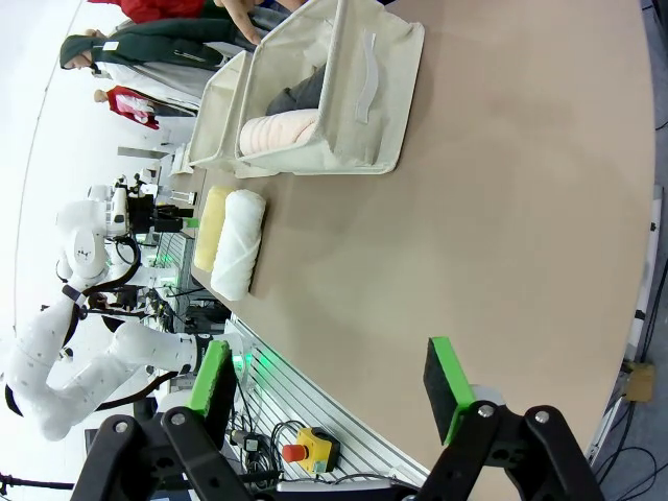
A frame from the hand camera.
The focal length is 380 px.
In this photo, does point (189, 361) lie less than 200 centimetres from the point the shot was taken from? yep
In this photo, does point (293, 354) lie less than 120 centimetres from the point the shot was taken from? yep
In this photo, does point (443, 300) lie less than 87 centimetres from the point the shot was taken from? yep
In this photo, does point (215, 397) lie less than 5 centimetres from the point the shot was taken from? nope
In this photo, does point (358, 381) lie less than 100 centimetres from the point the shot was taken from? yep
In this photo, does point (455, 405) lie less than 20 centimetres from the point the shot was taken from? yep
